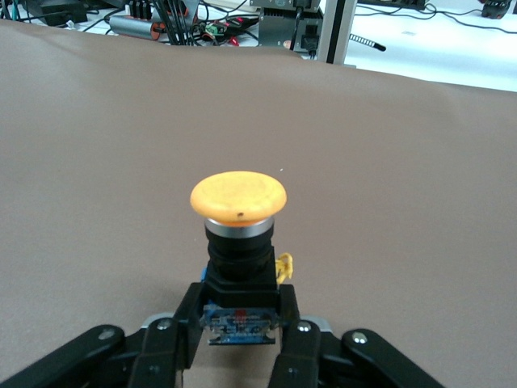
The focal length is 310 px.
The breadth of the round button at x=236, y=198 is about 3.7 centimetres.
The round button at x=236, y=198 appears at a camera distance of 11.7 centimetres.
